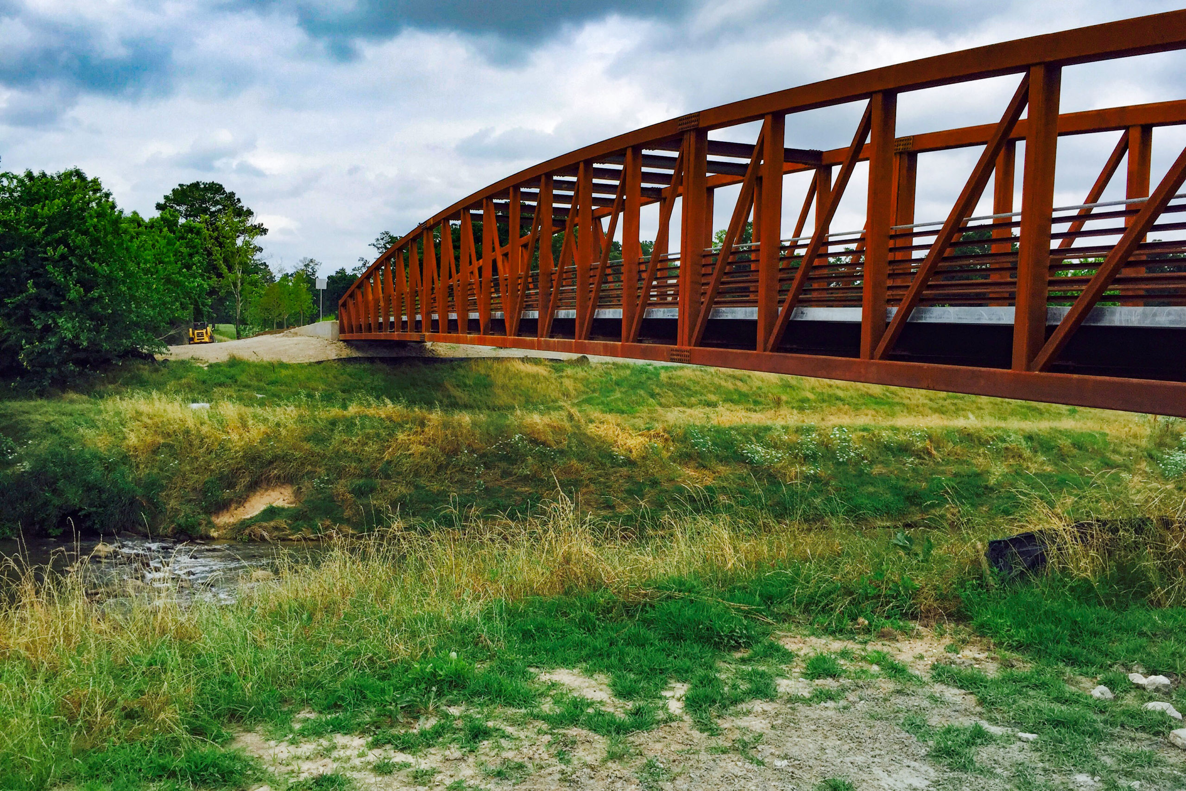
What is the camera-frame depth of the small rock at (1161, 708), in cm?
552.3
